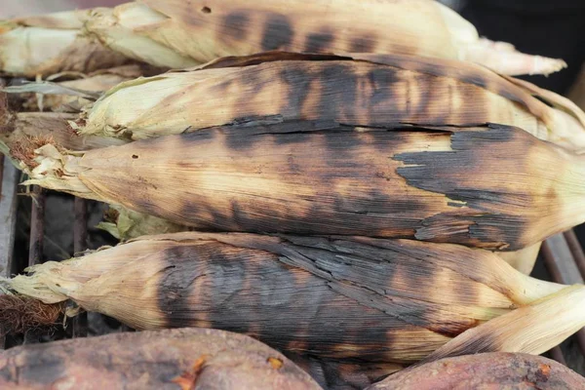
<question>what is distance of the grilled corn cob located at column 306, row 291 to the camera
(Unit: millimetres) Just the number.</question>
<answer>393</answer>
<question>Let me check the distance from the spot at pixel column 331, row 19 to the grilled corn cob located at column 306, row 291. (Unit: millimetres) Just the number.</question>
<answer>138</answer>
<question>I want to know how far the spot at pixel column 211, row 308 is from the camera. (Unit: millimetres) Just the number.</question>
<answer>392</answer>
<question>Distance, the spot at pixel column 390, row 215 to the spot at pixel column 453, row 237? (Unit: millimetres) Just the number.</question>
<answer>30</answer>
